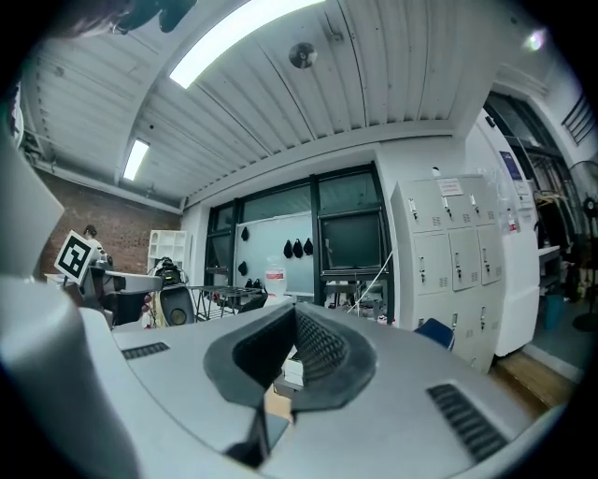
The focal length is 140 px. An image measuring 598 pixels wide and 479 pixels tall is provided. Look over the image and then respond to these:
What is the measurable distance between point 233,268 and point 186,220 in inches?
84.25

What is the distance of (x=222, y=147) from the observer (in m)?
1.807

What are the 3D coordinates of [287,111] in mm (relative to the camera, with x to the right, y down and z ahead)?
(-128, -1467, 1354)

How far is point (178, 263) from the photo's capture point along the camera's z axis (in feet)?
8.611

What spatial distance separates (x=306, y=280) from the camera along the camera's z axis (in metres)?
1.984

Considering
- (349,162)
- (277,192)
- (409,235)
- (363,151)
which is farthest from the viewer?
(277,192)

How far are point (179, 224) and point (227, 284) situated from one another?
8.053 feet

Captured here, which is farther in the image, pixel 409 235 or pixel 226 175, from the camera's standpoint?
pixel 226 175

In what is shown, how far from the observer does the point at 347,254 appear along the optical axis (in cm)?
194.9

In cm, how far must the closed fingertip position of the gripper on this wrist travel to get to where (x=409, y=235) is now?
114.1

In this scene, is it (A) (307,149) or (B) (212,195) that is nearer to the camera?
(A) (307,149)

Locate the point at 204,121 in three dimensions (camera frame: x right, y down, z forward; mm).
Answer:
(-1194, -1460, 1302)

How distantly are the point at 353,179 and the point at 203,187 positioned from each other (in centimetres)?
317.6

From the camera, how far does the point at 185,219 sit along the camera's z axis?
3.264 meters

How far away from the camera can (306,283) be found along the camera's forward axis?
77.71 inches

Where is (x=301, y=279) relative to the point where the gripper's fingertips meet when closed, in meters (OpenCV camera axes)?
(0.053, 0.578, 1.911)

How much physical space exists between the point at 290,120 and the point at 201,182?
2.362m

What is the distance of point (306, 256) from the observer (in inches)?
80.03

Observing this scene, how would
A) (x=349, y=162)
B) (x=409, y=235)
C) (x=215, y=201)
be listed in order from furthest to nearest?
(x=215, y=201)
(x=349, y=162)
(x=409, y=235)

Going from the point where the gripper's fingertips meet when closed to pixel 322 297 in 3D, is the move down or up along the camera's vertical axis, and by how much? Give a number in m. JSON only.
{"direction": "down", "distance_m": 0.773}

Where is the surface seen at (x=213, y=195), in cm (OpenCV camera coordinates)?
(-185.3, -87.8, 277.3)

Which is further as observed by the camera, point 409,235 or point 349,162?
point 349,162

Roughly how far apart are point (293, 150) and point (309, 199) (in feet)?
2.645

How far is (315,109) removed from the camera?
132.9cm

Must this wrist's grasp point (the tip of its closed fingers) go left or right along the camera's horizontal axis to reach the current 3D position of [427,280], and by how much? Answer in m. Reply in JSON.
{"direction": "right", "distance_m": 0.924}

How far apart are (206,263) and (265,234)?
1846 millimetres

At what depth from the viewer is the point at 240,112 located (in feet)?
4.265
